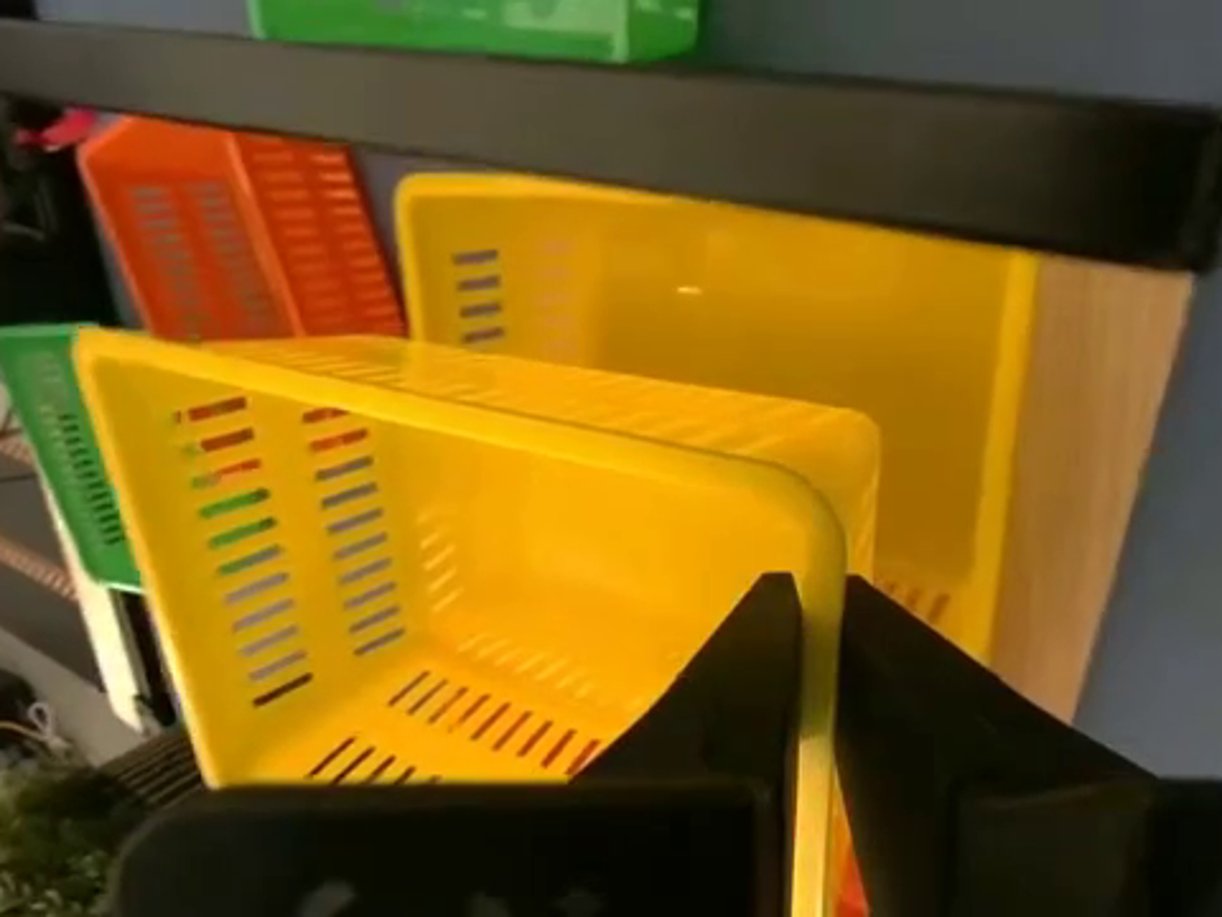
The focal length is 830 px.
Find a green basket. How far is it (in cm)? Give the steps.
Position in the image: (31, 347)
Edge pixels: (29, 328), (90, 575)
Apparent size = sqrt((90 - 29)^2 + (575 - 328)^2) = 254 px
Physical size ≈ 13.8 cm
Depth = focal length * physical size / apparent size = 830 * 13.8 / 254 = 45.1 cm
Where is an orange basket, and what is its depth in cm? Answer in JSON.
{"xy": [268, 182], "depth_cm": 30.6}
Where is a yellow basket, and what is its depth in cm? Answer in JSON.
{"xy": [665, 289], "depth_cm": 23.9}
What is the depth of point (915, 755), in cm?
6.6
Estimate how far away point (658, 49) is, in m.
0.23
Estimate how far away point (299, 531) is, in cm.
18.3
